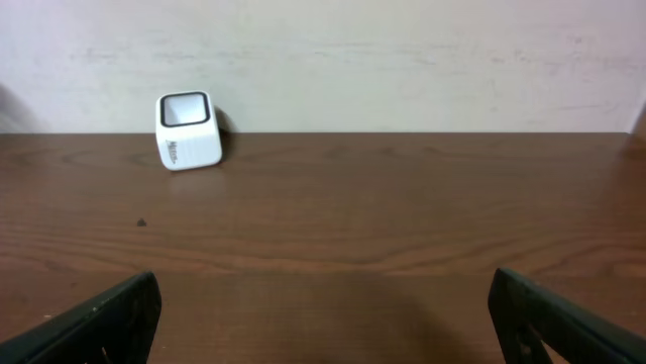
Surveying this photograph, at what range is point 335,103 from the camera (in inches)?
22.78

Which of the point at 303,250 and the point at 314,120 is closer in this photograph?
the point at 303,250

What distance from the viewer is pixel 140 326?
3.31 inches

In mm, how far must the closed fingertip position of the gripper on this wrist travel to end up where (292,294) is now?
212

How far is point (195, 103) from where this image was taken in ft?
1.688

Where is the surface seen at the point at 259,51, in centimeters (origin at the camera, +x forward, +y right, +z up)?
(53.8, -9.9, 21.3)

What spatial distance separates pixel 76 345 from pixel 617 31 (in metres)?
0.722

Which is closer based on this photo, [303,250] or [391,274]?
[391,274]

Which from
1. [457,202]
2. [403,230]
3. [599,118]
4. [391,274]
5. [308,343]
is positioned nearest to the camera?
[308,343]

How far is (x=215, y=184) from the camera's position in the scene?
0.457 metres

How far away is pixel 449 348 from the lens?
0.249 meters

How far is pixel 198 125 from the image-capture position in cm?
47.5

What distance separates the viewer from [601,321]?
0.066 metres

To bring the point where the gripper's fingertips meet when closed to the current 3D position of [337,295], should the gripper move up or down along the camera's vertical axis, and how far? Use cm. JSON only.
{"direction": "down", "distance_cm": 6.8}

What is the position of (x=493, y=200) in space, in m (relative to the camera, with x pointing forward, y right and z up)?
(0.414, 0.220, -0.025)

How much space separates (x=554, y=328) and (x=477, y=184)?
411 mm

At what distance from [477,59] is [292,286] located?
469 mm

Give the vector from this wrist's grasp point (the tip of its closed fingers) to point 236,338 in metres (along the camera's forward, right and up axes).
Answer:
(0.164, -0.066, -0.090)

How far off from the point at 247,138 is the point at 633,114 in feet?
2.239

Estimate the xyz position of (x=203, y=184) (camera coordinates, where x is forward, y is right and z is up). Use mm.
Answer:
(458, -163, -5)

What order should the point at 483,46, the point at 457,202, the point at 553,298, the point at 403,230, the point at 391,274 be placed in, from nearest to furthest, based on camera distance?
the point at 553,298
the point at 391,274
the point at 403,230
the point at 457,202
the point at 483,46

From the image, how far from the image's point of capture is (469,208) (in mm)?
400

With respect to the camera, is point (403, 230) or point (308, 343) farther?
point (403, 230)

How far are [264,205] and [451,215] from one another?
0.745ft

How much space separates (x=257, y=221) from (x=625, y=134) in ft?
2.184

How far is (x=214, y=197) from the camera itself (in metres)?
0.430

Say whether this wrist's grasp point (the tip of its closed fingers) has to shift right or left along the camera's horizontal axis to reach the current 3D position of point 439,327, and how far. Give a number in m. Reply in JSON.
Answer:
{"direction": "right", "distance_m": 0.097}
